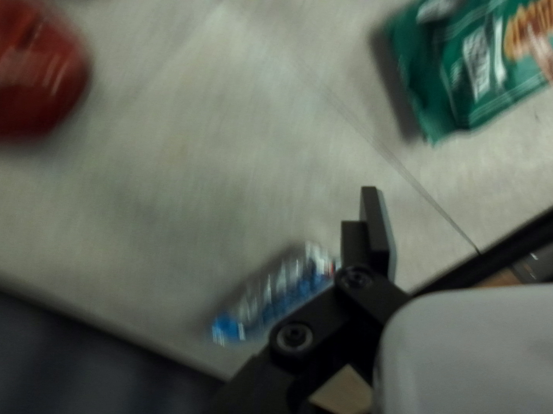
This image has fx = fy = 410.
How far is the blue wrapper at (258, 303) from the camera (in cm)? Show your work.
Real size ~ 13.1 cm
Opposite edges: (212, 339), (327, 253)
Size in the image = sqrt((327 - 212)**2 + (339 - 253)**2) = 144 px
Depth = focal length * real size / size in the image = 410 * 13.1 / 144 = 37.3 cm
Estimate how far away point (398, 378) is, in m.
0.068
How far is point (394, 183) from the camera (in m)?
0.318
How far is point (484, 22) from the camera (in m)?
0.225
